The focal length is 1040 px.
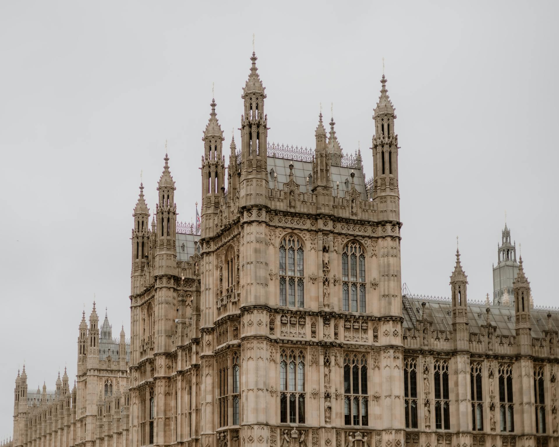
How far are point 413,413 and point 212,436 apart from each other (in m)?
14.9

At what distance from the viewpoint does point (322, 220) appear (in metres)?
74.8

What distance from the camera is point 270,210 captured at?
241ft

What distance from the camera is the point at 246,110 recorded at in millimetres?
75438

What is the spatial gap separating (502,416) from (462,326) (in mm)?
7634

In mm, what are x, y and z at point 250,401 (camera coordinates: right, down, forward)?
(-1921, 11906, 69750)

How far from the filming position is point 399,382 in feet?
243

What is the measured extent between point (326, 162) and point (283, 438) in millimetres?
20175

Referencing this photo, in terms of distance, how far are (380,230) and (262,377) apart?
1454cm

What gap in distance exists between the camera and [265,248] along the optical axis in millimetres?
72562

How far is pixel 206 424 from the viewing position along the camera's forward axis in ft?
252

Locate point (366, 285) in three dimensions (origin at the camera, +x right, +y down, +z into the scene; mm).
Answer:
(6349, 4468, 75562)

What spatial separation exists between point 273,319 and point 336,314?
463 centimetres

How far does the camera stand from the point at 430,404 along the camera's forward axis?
76.9 m

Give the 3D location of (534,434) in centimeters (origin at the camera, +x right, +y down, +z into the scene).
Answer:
(1933, 1606, 7906)

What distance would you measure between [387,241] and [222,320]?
13287 millimetres

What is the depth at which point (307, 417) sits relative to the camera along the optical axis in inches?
2813

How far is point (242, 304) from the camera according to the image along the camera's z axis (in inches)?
2842
